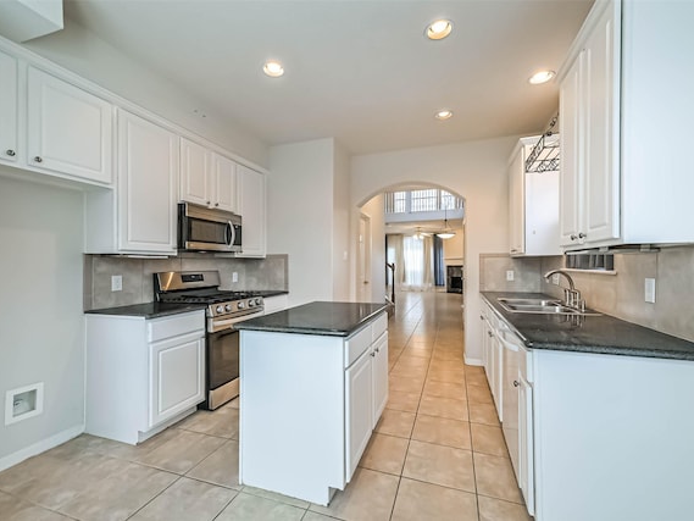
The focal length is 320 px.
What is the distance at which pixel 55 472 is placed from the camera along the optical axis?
1.88m

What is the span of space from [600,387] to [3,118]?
10.2 feet

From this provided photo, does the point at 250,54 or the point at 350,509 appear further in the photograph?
the point at 250,54

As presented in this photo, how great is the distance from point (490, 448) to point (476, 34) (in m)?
2.72

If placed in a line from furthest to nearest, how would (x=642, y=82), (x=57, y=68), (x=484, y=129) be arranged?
(x=484, y=129), (x=57, y=68), (x=642, y=82)

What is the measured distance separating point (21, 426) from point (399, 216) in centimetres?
920

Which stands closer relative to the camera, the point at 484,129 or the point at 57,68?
the point at 57,68

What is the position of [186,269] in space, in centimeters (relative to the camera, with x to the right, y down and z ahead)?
(-166, 9, 331)

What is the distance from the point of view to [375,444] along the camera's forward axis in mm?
2201

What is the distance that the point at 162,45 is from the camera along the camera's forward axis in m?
2.21

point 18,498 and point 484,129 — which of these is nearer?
point 18,498

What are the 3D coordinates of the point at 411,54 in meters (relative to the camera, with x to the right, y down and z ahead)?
(0.46, -1.47, 2.32)

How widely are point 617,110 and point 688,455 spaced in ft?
4.53

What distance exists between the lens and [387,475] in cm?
189

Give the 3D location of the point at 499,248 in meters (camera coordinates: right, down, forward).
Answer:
(1.78, -0.14, 3.82)

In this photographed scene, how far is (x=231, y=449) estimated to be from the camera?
7.03ft

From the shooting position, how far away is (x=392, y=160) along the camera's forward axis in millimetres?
4291

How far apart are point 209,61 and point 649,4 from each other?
2510 mm

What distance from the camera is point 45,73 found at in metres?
1.83

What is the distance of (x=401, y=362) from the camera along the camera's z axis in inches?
157

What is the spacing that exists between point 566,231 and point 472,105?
1759 mm

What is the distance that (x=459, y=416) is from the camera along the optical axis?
8.59 feet

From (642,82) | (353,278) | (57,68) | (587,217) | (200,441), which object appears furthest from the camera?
(353,278)
